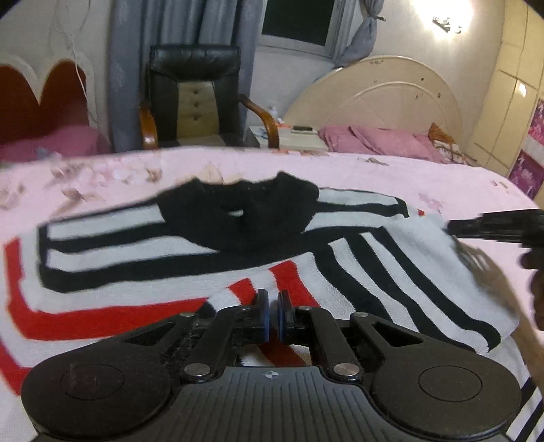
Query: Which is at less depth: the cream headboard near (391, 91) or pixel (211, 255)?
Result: Pixel (211, 255)
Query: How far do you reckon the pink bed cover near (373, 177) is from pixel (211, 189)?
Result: 0.215 m
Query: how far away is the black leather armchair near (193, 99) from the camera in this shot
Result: 0.988 m
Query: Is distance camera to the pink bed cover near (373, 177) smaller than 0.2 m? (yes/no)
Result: No
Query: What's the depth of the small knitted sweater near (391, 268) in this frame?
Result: 0.193 m
